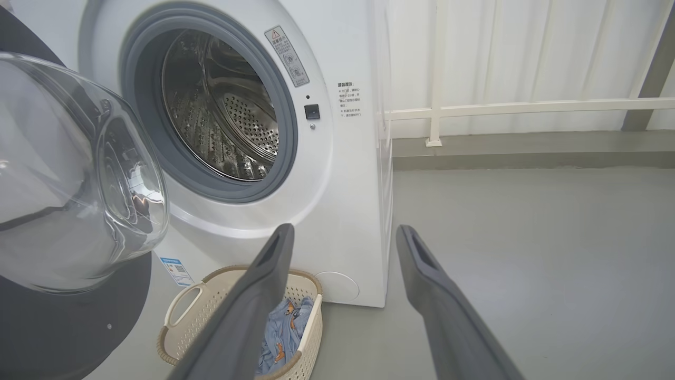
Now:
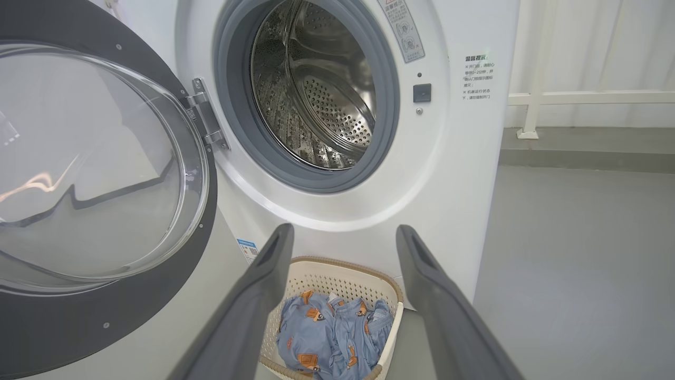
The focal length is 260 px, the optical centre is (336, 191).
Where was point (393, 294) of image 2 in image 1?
[314, 289]
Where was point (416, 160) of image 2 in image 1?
[316, 168]
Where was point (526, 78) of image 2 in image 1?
[428, 95]
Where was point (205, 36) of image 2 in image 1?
[111, 58]
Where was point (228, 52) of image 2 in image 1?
[135, 73]
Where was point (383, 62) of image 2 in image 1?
[277, 85]
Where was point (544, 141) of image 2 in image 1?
[447, 147]
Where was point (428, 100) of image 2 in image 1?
[318, 117]
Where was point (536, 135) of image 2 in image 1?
[440, 143]
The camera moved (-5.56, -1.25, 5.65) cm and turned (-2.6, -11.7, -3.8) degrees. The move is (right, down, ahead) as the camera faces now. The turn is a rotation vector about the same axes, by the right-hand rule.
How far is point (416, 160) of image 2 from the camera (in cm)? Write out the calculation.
In image 1: (316, 168)
Lens distortion: small
Corrected for the turn = (316, 168) rotated by (2.6, 11.7, 3.8) degrees = (371, 156)
Shift in x = 371 - 416 = -45 px
Pixels from centre = 371 - 336 = 35 px
Depth = (focal length · move right - pixels from centre · move ahead) / shift = (260 · (-5.56) - 35 · 5.65) / (-45) = (-1445.6 - 197.75) / (-45) = -1643.35 / (-45) = 36.5 cm
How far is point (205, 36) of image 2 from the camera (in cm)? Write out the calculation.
In image 1: (111, 58)
Lens distortion: too large to triangulate
Depth by eye ≈ 40.4 cm
